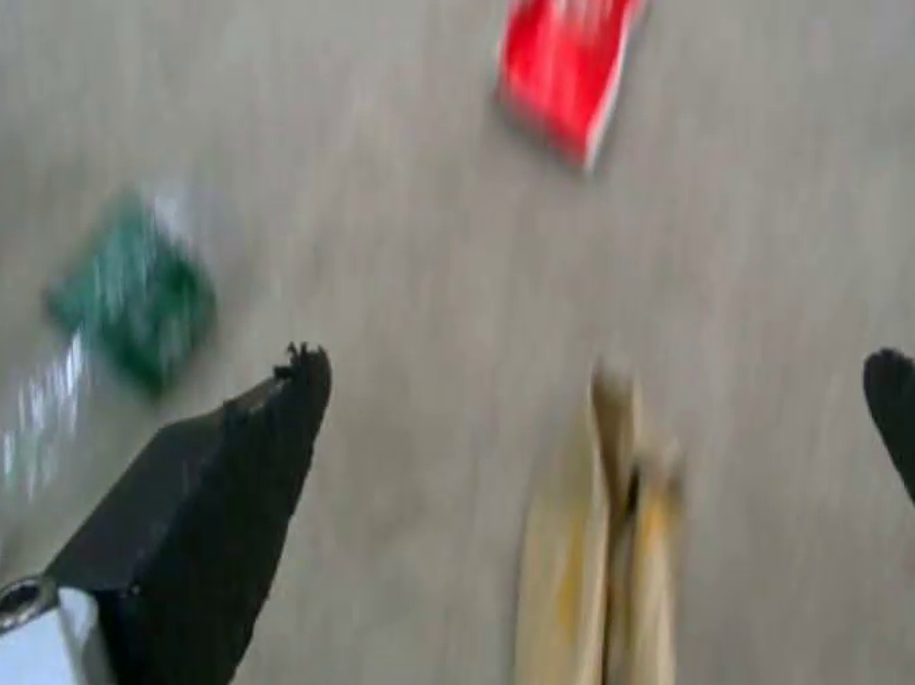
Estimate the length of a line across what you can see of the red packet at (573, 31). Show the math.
Actual span ~ 7.7 cm
Opposite edges: (511, 13), (626, 47)
Span in the image = sqrt((626 - 511)**2 + (47 - 13)**2) = 120 px
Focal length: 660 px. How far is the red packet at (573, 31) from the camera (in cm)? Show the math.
Distance from the camera = focal length * actual span / span in the image = 660 * 7.7 / 120 = 42.4 cm
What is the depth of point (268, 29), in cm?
44.5
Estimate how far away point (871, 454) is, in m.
0.32
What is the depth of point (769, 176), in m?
0.39
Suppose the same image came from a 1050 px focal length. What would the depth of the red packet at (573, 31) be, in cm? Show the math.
Distance from the camera = focal length * actual span / span in the image = 1050 * 7.7 / 120 = 67.4 cm
